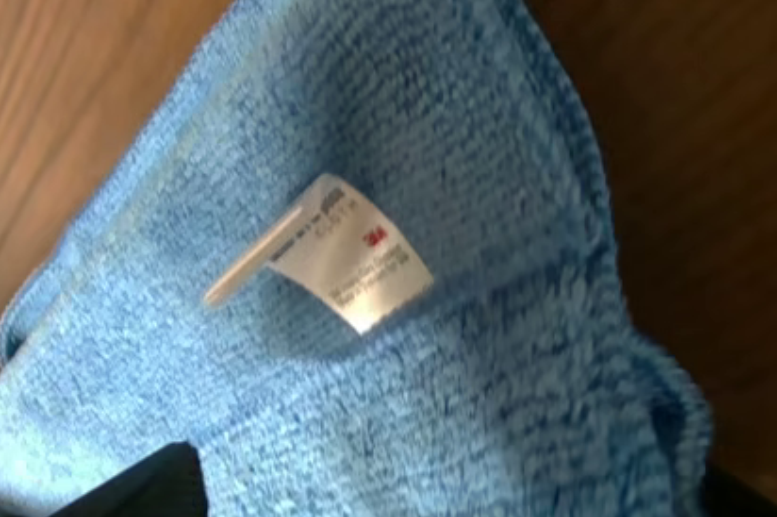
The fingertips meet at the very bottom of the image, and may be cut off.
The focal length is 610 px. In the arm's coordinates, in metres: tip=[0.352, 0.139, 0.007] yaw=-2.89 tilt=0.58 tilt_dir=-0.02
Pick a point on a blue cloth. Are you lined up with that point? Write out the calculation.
Blue cloth: pixel (453, 457)
Going straight down, the gripper lands at: (458, 463)
Error right in the picture ~ -0.001 m
Error up in the picture ~ 0.001 m
Picture right, in the arm's axes = (cos(yaw), sin(yaw)) = (cos(-2.89), sin(-2.89)) = (-0.969, -0.249)
Picture up, in the arm's axes = (-sin(yaw), cos(yaw)) = (0.249, -0.969)
Move = error right * picture right + error up * picture up = -0.001 * (-0.969, -0.249) + 0.001 * (0.249, -0.969) = (0.001, -0.001) m
Target = tip + move = (0.352, 0.139) + (0.001, -0.001) = (0.353, 0.138) m
Distance to move = sqrt(0.001**2 + (-0.001)**2) = 0.001 m
Lined up (within 0.02 m)? 0.001 < 0.02, so yes
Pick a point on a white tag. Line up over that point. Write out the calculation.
White tag: pixel (334, 246)
Going straight down, the gripper lands at: (458, 463)
Error right in the picture ~ -0.025 m
Error up in the picture ~ 0.034 m
Picture right, in the arm's axes = (cos(yaw), sin(yaw)) = (cos(-2.89), sin(-2.89)) = (-0.969, -0.249)
Picture up, in the arm's axes = (-sin(yaw), cos(yaw)) = (0.249, -0.969)
Move = error right * picture right + error up * picture up = -0.025 * (-0.969, -0.249) + 0.034 * (0.249, -0.969) = (0.033, -0.027) m
Target = tip + move = (0.352, 0.139) + (0.033, -0.027) = (0.385, 0.112) m
Distance to move = sqrt(0.033**2 + (-0.027)**2) = 0.043 m
Lined up before the move (within 0.02 m)? 0.043 >= 0.02, so no
